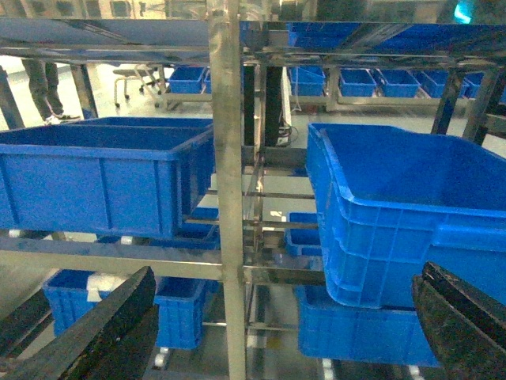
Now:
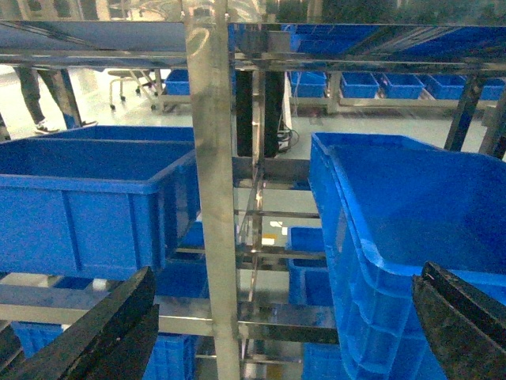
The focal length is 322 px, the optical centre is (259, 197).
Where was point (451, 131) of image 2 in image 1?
[435, 121]
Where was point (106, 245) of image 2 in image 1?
[133, 206]
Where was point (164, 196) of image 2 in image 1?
[181, 166]
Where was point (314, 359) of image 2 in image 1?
[309, 316]
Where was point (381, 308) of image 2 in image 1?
[354, 235]
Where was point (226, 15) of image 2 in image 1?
[238, 15]
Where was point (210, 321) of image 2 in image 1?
[220, 265]
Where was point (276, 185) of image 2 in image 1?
[276, 172]
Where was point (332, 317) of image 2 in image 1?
[321, 262]
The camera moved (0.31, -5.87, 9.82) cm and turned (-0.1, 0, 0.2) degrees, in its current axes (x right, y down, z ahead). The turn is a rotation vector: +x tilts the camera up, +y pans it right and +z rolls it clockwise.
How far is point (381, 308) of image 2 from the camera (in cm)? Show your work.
Match in image 1: (354, 235)
Lens distortion: small
With the camera's turn undone = (354, 235) rotated by (0.1, 0, -0.2) degrees = (354, 234)
Parallax in y = 234 - 308 = -74 px
Pixels from centre = 234 - 197 = 37 px
Depth = (focal length * move down - pixels from centre * move ahead) / parallax = (322 * (-5.87) - 37 * 9.82) / (-74) = (-1890.14 - 363.34) / (-74) = -2253.48 / (-74) = 30.5 cm
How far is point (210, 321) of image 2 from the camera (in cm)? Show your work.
Match in image 1: (220, 265)
Lens distortion: small
With the camera's turn undone = (220, 265) rotated by (0.1, 0, -0.2) degrees = (220, 265)
Parallax in y = 265 - 321 = -56 px
Pixels from centre = 265 - 197 = 68 px
Depth = (focal length * move down - pixels from centre * move ahead) / parallax = (322 * (-5.87) - 68 * 9.82) / (-56) = (-1890.14 - 667.76) / (-56) = -2557.9 / (-56) = 45.7 cm
